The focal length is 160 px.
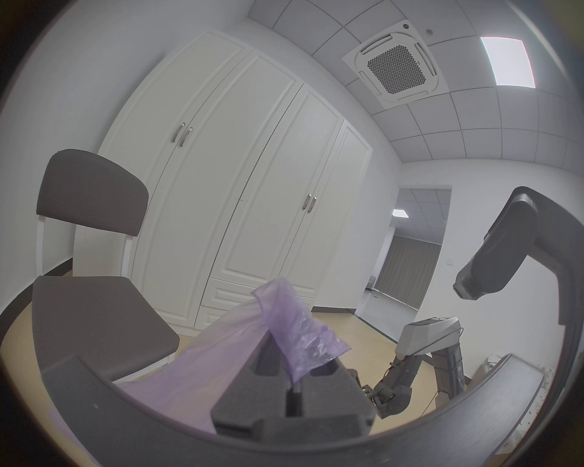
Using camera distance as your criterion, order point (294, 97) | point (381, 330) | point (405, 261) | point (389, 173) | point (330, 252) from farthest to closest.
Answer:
point (405, 261), point (389, 173), point (381, 330), point (330, 252), point (294, 97)

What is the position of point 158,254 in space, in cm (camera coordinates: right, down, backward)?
(-65.4, 10.1, -62.4)

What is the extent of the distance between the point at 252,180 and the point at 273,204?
0.18 metres

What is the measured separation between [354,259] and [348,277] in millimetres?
287

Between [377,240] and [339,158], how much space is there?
1.85 metres

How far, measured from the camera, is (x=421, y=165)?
7.077 ft

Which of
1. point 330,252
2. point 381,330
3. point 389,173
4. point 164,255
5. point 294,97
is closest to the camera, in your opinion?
point 164,255

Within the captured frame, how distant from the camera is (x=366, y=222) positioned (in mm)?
2162

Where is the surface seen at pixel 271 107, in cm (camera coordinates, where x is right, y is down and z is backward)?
(-11.5, -72.0, -74.3)

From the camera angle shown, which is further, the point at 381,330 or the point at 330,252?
the point at 381,330

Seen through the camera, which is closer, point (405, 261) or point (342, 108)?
point (342, 108)

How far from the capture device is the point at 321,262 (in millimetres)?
1127

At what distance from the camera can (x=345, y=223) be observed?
116.0 centimetres

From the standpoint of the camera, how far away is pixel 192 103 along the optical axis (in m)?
0.55

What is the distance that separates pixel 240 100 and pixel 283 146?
34.9 cm

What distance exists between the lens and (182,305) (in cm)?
71.8

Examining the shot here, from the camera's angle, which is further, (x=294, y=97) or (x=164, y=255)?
(x=294, y=97)

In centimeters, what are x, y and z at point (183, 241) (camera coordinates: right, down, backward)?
(-52.9, 3.7, -67.8)

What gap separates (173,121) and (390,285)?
22.542 ft

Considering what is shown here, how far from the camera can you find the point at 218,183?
27.99 inches

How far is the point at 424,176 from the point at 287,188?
8.723 feet

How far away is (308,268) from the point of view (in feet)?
3.54

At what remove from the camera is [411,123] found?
1604 mm
